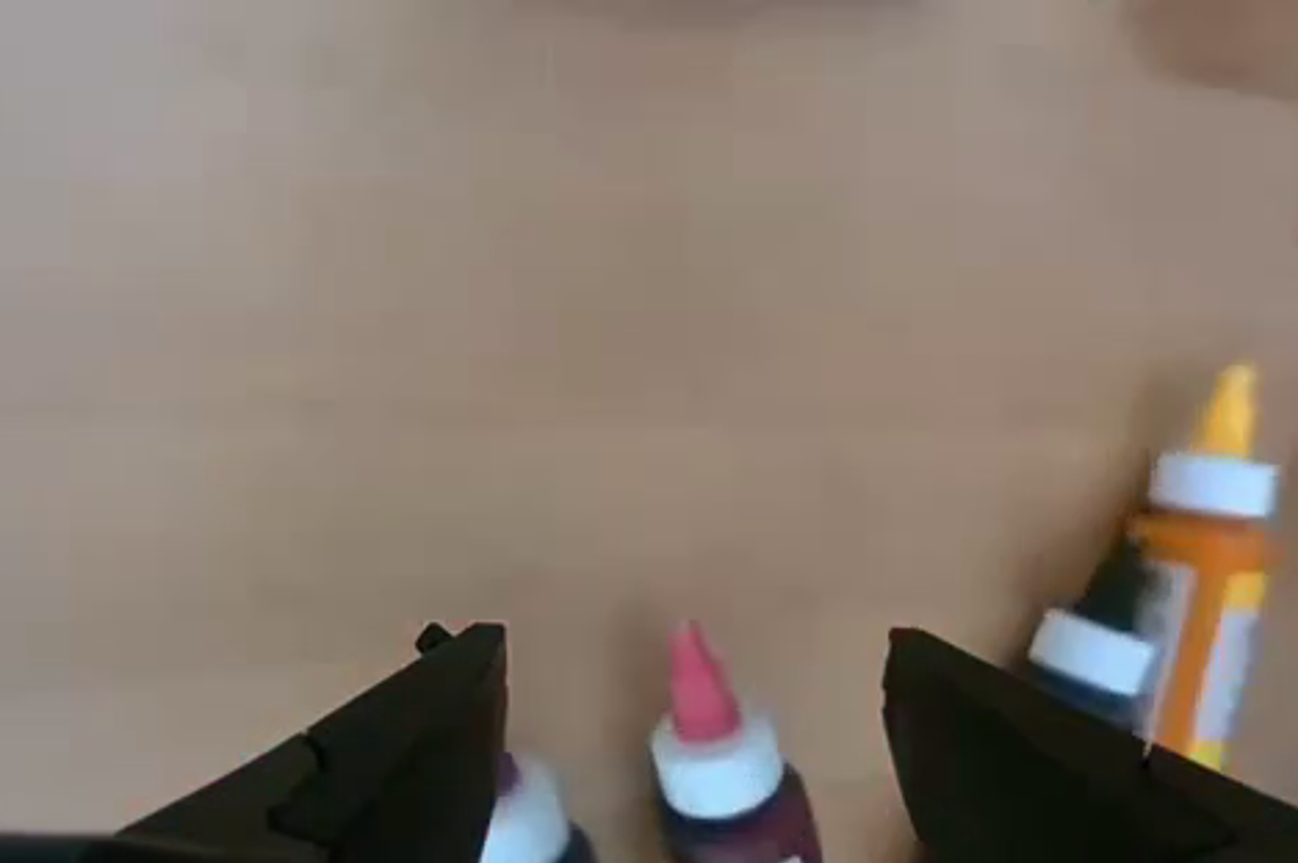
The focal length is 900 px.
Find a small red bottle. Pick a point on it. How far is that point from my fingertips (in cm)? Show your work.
Where the fingertips would meet: pixel (691, 664), depth ~ 11.0 cm
Small red bottle: pixel (740, 820), depth ~ 20.0 cm
Forward = object depth - fingertip depth = 20.0 - 11.0 = 9.0 cm
Right of the fingertips ~ 1.9 cm
Down from the fingertips ~ 5.1 cm
Distance = sqrt(forward**2 + right**2 + down**2) = sqrt(9.0**2 + 1.9**2 + 5.1**2) = 10.5 cm
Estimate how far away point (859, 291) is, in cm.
21.5
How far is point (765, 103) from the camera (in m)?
0.196
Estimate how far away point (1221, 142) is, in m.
0.247
